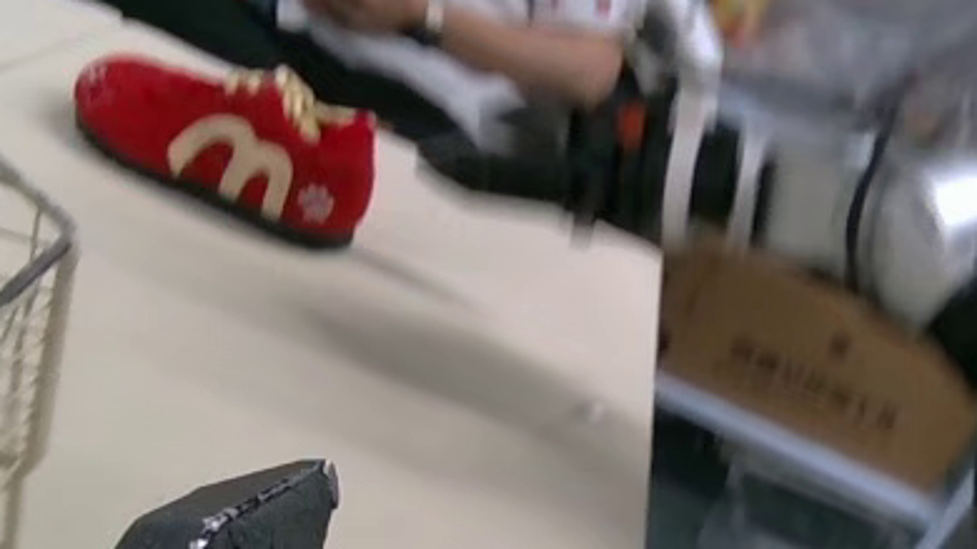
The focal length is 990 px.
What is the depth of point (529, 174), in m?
0.439
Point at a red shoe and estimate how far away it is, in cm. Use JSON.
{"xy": [246, 141], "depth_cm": 46.8}
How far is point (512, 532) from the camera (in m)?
0.390
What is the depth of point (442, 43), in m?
1.107
